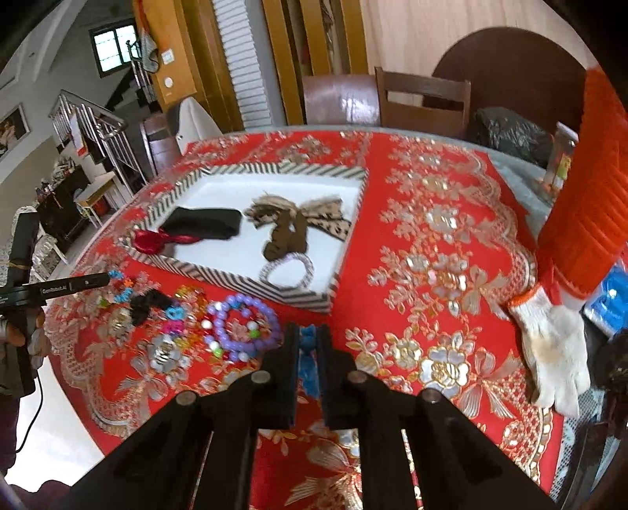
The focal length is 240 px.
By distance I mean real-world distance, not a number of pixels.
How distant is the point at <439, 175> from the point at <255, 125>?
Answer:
111.8 centimetres.
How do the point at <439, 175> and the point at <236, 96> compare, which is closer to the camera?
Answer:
The point at <439, 175>.
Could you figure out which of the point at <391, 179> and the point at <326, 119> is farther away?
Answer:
The point at <326, 119>.
